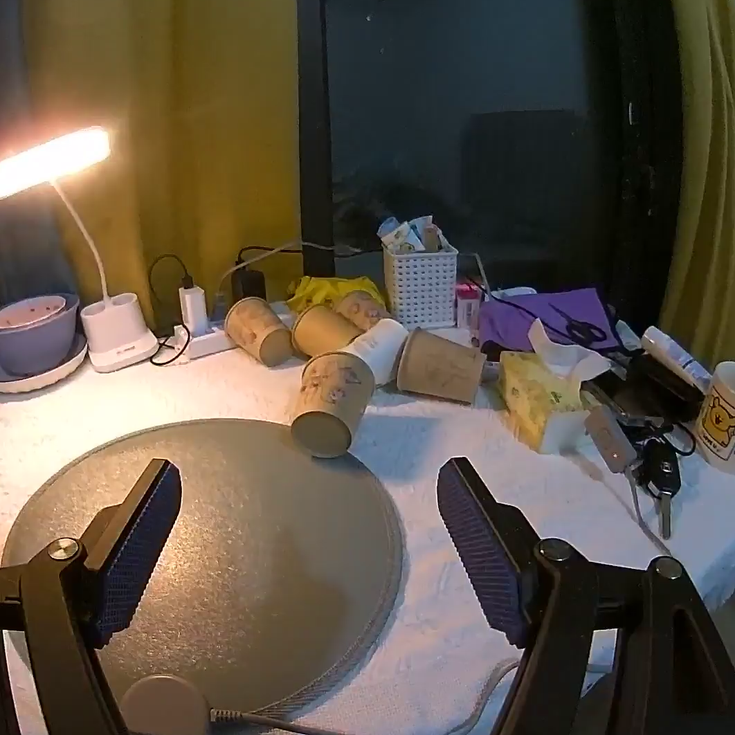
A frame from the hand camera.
Query: Of the brown paper cup near column 336, row 381 and the white basket near column 421, row 282, which has the smaller depth? Tell me briefly.
Result: The brown paper cup, I think.
Query: Give me the width of the brown paper cup near column 336, row 381, please. Roughly is fine. Tell me briefly.
Result: About 6 cm, judging by the image.
Query: Need depth of the desk lamp near column 117, row 335 from the camera. Roughly is fine. Tell me briefly.
Result: Its depth is about 57 cm.
Query: Could you tell me how far apart the desk lamp near column 117, row 335 and the white basket near column 421, row 282 really are? Roughly is fine. Tell me briefly.
Result: roughly 44 cm
Query: how long is the thing, the brown paper cup near column 336, row 381
Roughly is fine. Tell me briefly.
Result: Around 10 cm long.
